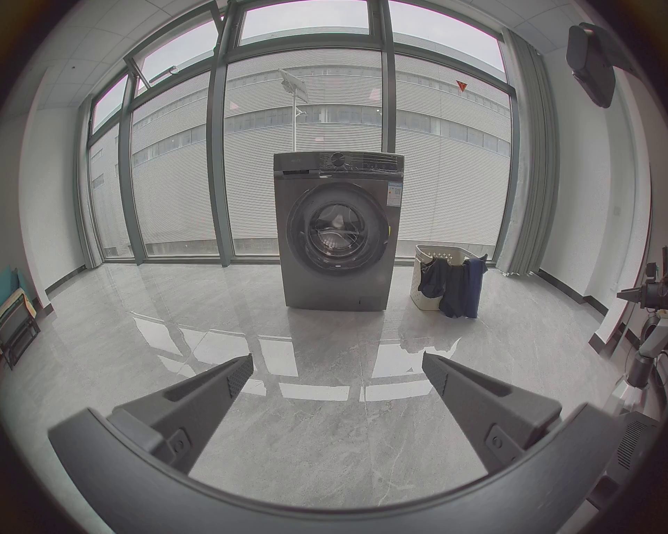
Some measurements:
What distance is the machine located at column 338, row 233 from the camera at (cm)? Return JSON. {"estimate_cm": 85}
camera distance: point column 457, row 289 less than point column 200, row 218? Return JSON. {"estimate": true}
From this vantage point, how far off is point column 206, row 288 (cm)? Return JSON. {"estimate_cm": 122}
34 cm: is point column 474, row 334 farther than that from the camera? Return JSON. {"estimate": true}
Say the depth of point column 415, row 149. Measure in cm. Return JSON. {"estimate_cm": 131}
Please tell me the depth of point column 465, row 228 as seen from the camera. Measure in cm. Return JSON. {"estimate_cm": 158}
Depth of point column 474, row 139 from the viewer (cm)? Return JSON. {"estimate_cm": 122}
